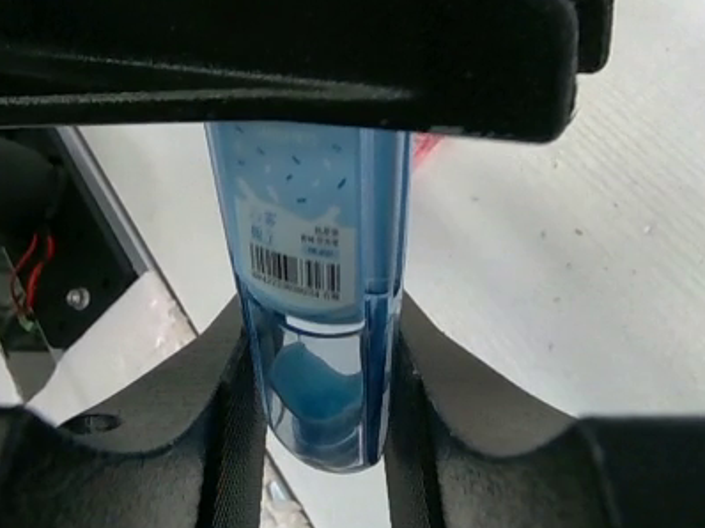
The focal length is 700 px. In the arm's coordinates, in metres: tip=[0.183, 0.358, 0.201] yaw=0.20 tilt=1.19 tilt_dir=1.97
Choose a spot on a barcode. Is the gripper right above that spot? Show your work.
Barcode: pixel (296, 273)
Where the gripper would land: (516, 333)
Offset right in the picture: about 0.020 m, after correcting for the viewing angle (in raw pixels, the point is left of the landing spot)
Offset up in the picture: about -0.007 m, after correcting for the viewing angle (in raw pixels, the point is above the landing spot)
Picture right, in the arm's axes = (cos(yaw), sin(yaw)) = (cos(0.20), sin(0.20)) = (0.980, 0.199)
Picture up, in the arm's axes = (-sin(yaw), cos(yaw)) = (-0.199, 0.980)
Move = offset right * picture right + offset up * picture up = 0.020 * (0.980, 0.199) + (-0.007) * (-0.199, 0.980) = (0.021, -0.003) m
New position = tip + move = (0.183, 0.358) + (0.021, -0.003) = (0.204, 0.355) m
Length of the move = sqrt(0.021^2 + (-0.003)^2) = 0.021 m
Lined up (within 0.02 m)? 0.021 >= 0.02, so no
